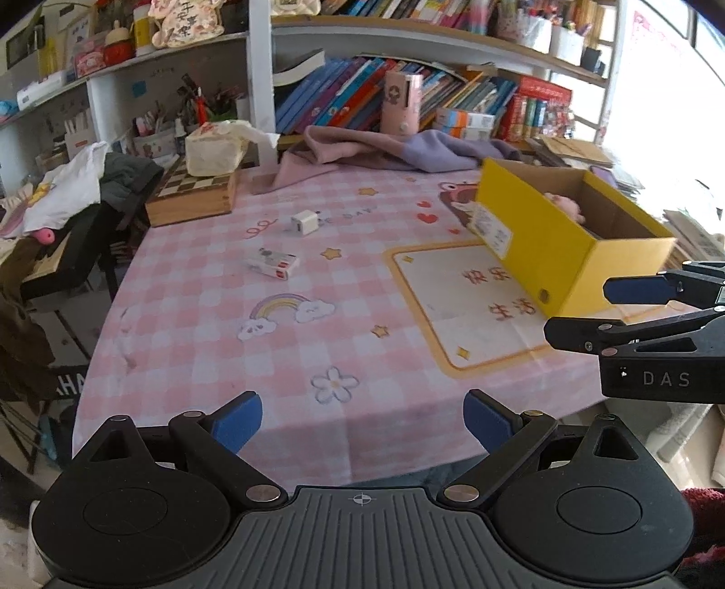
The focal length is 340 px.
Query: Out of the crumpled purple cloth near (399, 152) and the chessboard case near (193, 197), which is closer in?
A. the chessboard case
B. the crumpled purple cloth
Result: A
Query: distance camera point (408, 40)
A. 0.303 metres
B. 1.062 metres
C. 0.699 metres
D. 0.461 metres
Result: C
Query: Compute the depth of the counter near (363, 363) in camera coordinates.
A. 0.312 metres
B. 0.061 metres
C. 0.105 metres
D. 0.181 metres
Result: A
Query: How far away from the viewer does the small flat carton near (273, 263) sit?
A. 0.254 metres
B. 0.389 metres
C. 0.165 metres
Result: B
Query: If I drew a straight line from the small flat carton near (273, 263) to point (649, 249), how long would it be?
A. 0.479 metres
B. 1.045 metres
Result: A
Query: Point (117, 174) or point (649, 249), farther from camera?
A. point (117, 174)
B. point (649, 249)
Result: A
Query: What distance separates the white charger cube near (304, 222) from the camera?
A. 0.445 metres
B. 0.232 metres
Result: A
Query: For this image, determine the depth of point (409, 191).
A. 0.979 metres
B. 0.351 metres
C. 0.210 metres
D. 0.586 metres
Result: D
